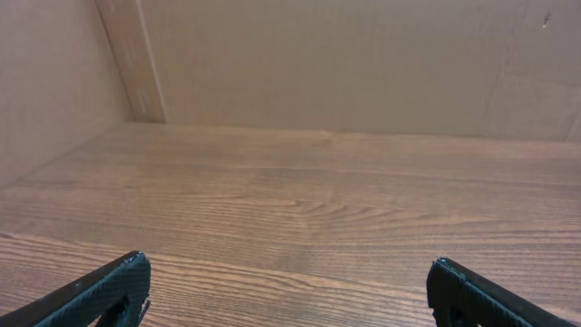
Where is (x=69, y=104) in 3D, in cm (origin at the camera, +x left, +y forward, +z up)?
(43.3, 57.0, 11.7)

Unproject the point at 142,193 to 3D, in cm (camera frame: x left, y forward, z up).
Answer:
(22.5, 44.2, -4.2)

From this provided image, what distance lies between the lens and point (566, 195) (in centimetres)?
40.4

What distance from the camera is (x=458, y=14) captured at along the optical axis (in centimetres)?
48.4

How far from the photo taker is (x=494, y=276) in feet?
0.96

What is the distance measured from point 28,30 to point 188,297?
20.81 inches

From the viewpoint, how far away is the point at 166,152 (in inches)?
22.09

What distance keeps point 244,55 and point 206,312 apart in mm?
466

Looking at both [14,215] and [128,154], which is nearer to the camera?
[14,215]

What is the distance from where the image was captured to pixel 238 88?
61.4 centimetres

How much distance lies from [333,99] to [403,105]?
0.14 meters

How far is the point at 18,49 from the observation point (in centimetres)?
47.5

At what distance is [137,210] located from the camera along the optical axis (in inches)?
15.91

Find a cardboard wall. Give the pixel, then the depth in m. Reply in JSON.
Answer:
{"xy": [345, 63], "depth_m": 0.552}

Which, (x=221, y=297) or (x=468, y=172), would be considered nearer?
(x=221, y=297)

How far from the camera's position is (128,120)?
70.9 cm

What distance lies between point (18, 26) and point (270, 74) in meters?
0.42

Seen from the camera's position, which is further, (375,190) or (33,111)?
(33,111)
